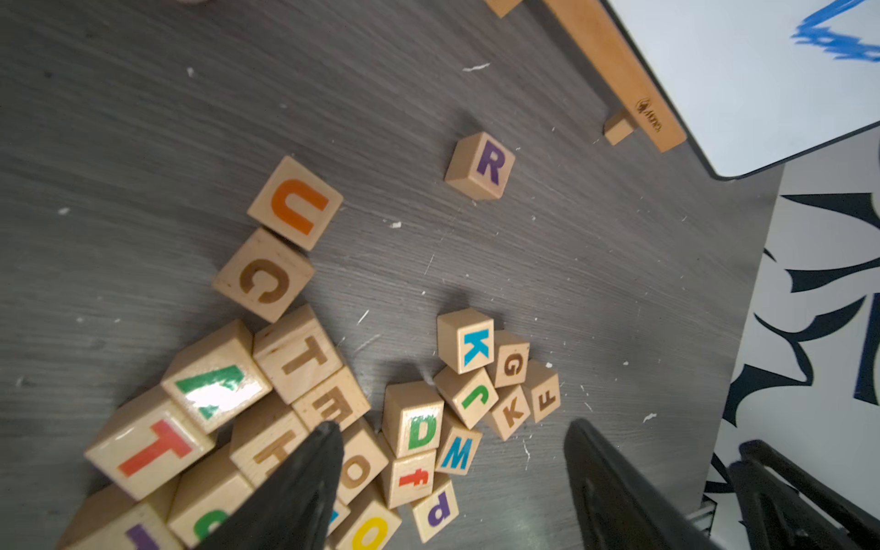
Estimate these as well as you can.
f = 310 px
| end effector line-up move for the wooden easel at (x=646, y=113) | 15.4 centimeters right / 7.9 centimeters up |
| end effector line-up move for the block at (x=151, y=442) | 11.7 centimeters left / 2.5 centimeters down |
| remaining gripper advance to the wooden easel at (x=646, y=113) | 19.8 centimeters |
| forward gripper travel left to the block at (x=151, y=442) | 1.7 centimeters |
